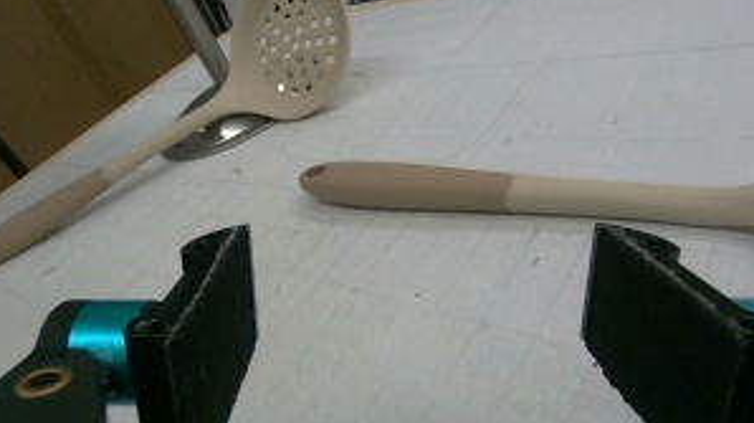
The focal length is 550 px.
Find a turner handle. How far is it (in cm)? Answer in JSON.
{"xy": [350, 183], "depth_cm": 25.5}
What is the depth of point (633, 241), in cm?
8.9
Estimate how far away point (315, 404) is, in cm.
18.8
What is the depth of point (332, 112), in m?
0.366
